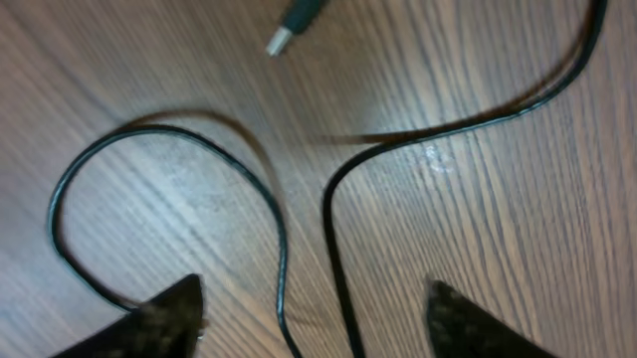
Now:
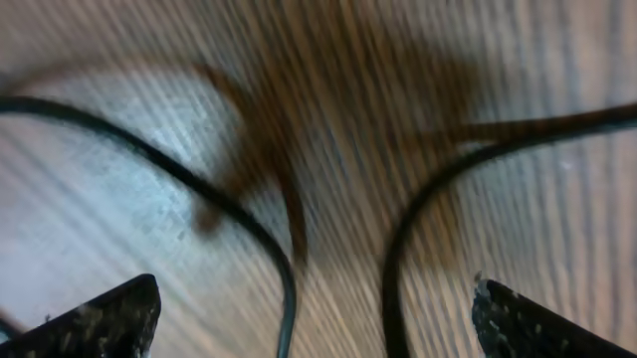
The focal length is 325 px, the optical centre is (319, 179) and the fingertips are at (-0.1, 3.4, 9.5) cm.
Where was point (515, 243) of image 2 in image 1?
[412, 202]
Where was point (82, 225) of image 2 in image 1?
[155, 206]
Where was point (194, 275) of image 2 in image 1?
[223, 236]
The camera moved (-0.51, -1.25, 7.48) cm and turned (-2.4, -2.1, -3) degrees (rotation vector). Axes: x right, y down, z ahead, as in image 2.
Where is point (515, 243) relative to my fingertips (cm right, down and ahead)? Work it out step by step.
Match in image 1: (412, 202)
Lens distortion: small
Without the rotation = (412, 202) rotated by (2.4, 2.1, 3) degrees = (424, 194)
Shift in x = 424 - 515 = -91 px
Pixels from centre = 424 - 319 = 105 px
Depth = (focal length × move right - pixels from centre × move ahead) / shift = (325 × (-0.51) - 105 × 7.48) / (-91) = (-165.75 - 785.4) / (-91) = -951.15 / (-91) = 10.5 cm
Right of the camera = (x - centre x) × depth / focal length = (515 - 319) × 10.5 / 325 = 6.3 cm
Down from the camera = (y - centre y) × depth / focal length = (243 - 179) × 10.5 / 325 = 2.1 cm
Offset = (right, down, depth) - fingertips = (6.3, 2.1, 10.5) - (-0.1, 3.4, 9.5) = (6.4, -1.3, 1.0) cm
Between the fingers? no
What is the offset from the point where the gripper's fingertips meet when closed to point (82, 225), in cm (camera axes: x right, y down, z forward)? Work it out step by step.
Match in image 1: (155, 206)
Lens distortion: small
Without the rotation = (155, 206) rotated by (2.4, 2.1, 3) degrees = (169, 184)
Shift in x = 169 - 82 = 87 px
Pixels from centre = 169 - 319 = -150 px
Depth = (focal length × move right - pixels from centre × move ahead) / shift = (325 × (-0.51) - (-150) × 7.48) / 87 = (-165.75 - (-1122)) / 87 = 956.25 / 87 = 11.0 cm
Right of the camera ≈ -8.2 cm
Down from the camera ≈ 1.6 cm
Offset = (right, down, depth) - fingertips = (-8.2, 1.6, 11.0) - (-0.1, 3.4, 9.5) = (-8.1, -1.8, 1.5) cm
Between the fingers? no
